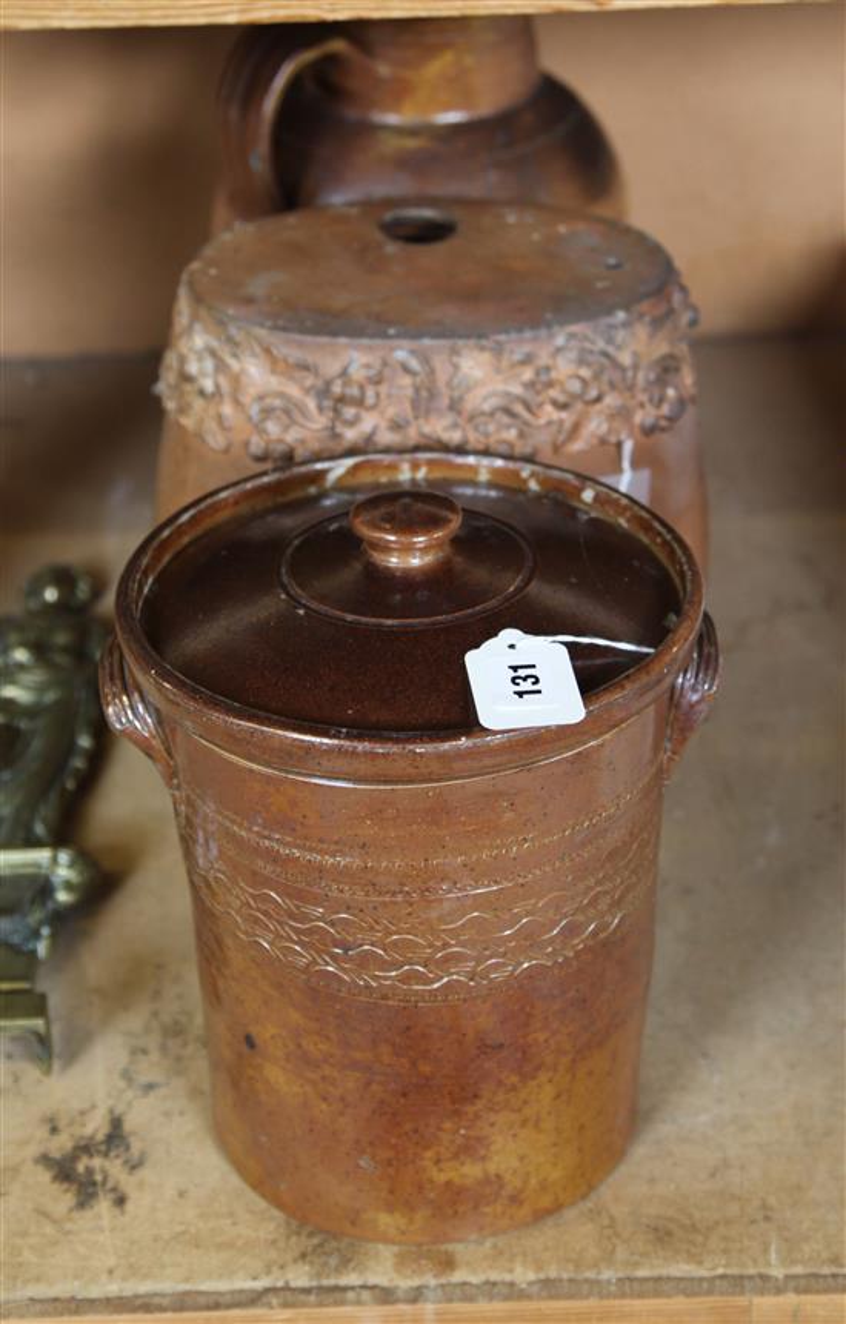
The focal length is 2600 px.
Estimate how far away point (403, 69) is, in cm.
156.5
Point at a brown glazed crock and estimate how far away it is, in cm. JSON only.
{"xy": [416, 841], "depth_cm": 102.6}
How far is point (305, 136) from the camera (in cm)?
158.1
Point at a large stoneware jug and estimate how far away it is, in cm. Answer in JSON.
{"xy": [402, 119], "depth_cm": 157.5}
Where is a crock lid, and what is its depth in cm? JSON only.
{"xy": [397, 585], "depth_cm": 107.6}
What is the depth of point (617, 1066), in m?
1.147
